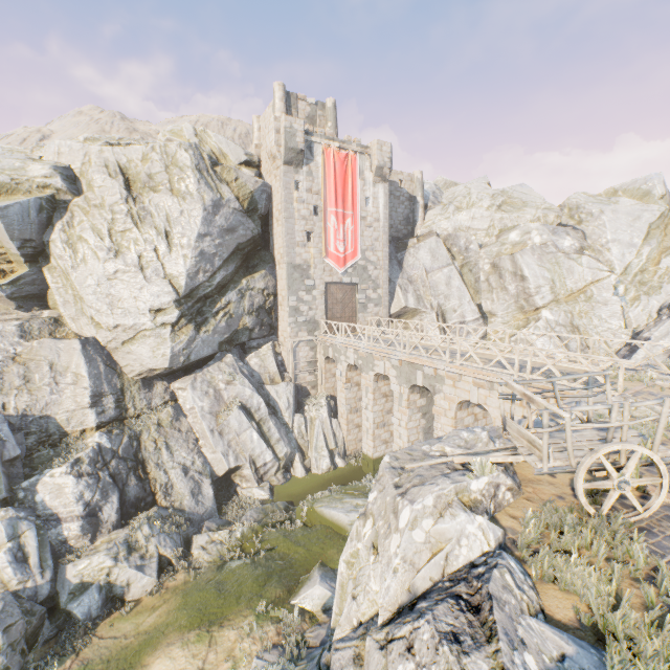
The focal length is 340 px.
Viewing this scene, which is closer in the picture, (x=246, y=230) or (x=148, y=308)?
(x=148, y=308)

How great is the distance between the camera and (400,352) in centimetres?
1769

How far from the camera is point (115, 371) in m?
19.0

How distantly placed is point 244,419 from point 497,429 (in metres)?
15.9

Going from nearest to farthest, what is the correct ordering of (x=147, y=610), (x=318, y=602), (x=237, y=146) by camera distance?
1. (x=318, y=602)
2. (x=147, y=610)
3. (x=237, y=146)

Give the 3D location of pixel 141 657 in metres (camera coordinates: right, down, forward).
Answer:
(-6.05, 10.12, 10.49)

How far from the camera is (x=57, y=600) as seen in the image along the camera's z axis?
505 inches

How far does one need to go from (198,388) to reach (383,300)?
15743mm

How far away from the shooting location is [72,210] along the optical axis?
1969 centimetres

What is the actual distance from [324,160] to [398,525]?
24.6 metres

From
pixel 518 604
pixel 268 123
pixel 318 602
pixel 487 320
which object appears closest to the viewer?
pixel 518 604

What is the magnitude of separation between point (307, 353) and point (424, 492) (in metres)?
20.6

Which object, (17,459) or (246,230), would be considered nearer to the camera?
(17,459)

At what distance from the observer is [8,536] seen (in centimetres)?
1270

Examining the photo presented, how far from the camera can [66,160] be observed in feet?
67.3

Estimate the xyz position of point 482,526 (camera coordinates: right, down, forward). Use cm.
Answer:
(190, 247, 433)

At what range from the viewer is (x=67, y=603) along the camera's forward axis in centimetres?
1228

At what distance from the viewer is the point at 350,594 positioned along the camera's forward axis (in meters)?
4.53

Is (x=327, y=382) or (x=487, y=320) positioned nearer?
(x=327, y=382)

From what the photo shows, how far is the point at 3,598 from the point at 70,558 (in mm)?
2307

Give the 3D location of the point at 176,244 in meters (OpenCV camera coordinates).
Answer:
(-9.31, -5.32, 19.67)

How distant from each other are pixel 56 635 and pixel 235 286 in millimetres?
17867

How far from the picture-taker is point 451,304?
29516 millimetres
